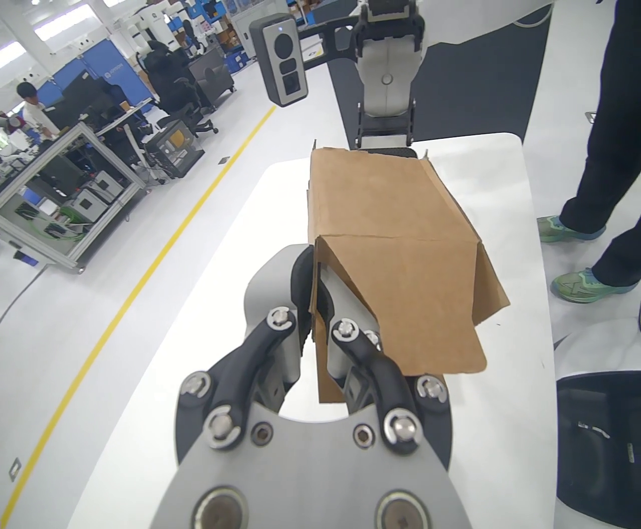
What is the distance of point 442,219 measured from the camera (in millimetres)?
131

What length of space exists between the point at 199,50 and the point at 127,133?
253.6cm

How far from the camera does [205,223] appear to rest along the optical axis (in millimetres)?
1939

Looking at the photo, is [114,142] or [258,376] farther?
[114,142]

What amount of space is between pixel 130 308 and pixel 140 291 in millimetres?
139

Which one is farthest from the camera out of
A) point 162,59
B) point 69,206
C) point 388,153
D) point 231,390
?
point 162,59

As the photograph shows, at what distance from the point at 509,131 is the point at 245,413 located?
1307mm

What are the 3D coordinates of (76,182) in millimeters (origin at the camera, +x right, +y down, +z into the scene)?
(-2685, -963, 2546)

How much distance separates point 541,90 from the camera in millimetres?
1492

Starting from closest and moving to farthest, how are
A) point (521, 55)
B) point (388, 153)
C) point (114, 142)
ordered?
point (388, 153)
point (521, 55)
point (114, 142)

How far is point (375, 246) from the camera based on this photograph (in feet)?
0.396

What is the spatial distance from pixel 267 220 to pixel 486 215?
426 millimetres

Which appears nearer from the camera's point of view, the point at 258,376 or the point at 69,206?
the point at 258,376

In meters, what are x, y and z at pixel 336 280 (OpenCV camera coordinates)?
(0.012, 0.007, 0.117)

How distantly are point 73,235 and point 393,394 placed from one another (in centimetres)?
327.4

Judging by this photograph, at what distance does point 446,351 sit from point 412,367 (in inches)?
0.70

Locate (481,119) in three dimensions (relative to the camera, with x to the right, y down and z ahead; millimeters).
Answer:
(674, -585, 905)

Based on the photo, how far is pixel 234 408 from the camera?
6.1cm

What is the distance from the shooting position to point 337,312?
0.331 feet

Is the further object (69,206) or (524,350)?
(69,206)

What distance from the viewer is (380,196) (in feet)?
0.467

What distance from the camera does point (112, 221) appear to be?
2.691 meters

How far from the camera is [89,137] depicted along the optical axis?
2224 millimetres
